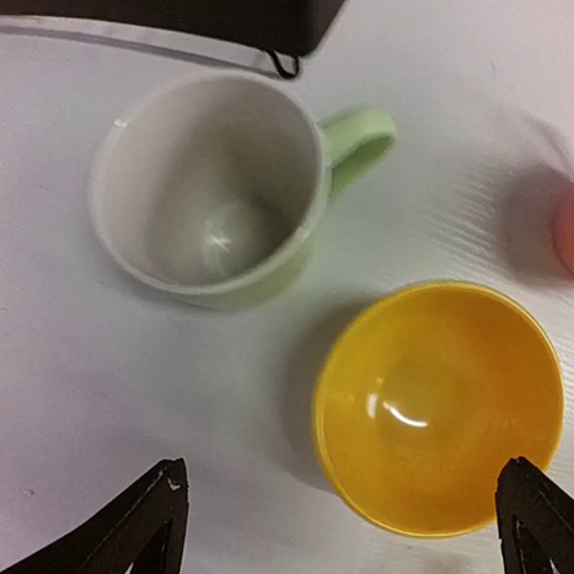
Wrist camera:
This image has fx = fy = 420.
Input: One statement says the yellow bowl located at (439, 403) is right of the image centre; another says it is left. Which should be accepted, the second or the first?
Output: The first
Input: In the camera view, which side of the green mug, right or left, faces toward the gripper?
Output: Right
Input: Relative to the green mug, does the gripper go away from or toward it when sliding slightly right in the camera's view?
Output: Away from
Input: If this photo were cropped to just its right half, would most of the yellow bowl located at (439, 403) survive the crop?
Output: Yes
